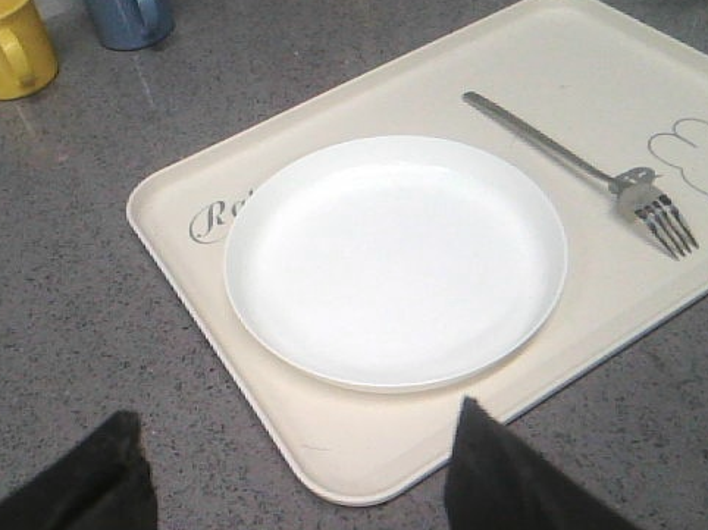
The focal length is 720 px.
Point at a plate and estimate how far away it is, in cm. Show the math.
Position in the image: (395, 262)
Edges: (225, 263), (566, 263)
Span in the image = 566 − 225 = 341 px
Actual span ≈ 18.2 cm
Depth = focal length × actual span ÷ span in the image = 720 × 18.2 ÷ 341 = 38.4 cm
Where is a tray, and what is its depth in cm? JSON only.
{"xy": [575, 66], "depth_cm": 50.6}
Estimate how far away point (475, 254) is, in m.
0.401
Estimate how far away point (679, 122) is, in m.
0.456
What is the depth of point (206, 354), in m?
0.385
